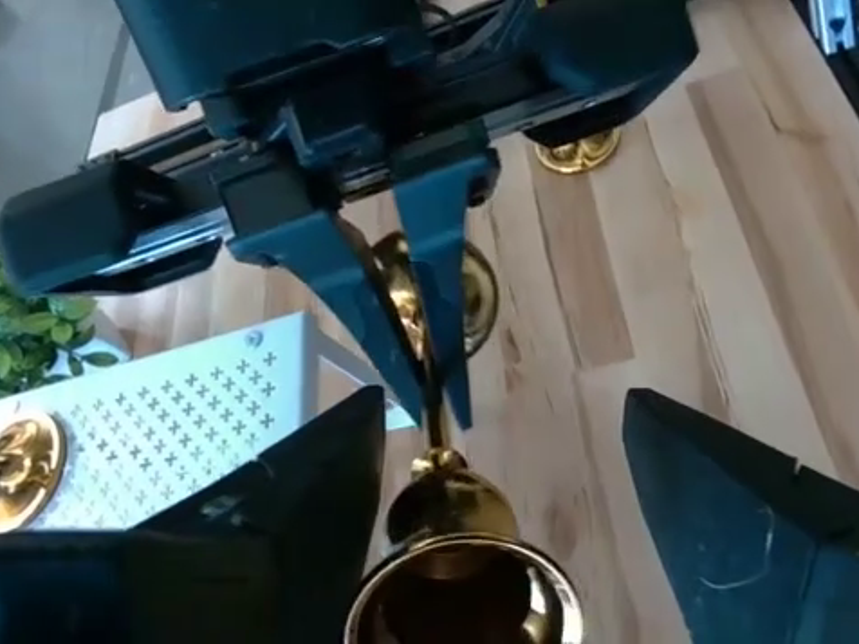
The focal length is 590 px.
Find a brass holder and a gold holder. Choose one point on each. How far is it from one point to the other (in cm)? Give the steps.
Brass holder: pixel (589, 156), depth ~ 46.1 cm
Gold holder: pixel (11, 473), depth ~ 30.6 cm
Offset across the image ~ 40.1 cm
Depth offset = 46.1 - 30.6 = 15.5 cm
Straight-line distance = sqrt(offset across the image**2 + depth offset**2) = sqrt(40.1**2 + 15.5**2) = 43.0 cm
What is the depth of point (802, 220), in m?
0.383
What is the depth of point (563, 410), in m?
0.387
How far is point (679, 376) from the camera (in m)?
0.370
